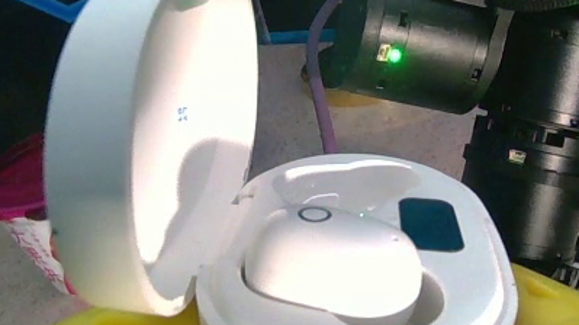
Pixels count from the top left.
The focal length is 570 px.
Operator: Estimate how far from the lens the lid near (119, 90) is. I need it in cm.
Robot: Close to 6.2 centimetres.
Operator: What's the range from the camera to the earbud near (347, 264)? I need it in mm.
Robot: 72 millimetres or so.
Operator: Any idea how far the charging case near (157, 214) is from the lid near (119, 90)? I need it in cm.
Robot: ~3.3 centimetres
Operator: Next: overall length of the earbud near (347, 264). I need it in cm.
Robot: My estimate is 2.3 centimetres.
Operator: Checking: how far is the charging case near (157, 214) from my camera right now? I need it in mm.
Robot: It's 89 millimetres away.
